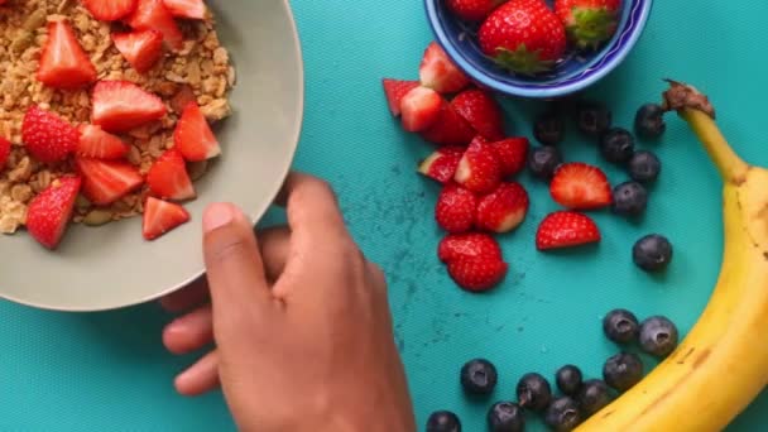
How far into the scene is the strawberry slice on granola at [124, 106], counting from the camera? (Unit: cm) 66.9 centimeters.
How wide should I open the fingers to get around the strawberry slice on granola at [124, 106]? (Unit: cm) 2.2 centimeters.
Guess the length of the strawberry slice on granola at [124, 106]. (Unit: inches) 1.3 inches.
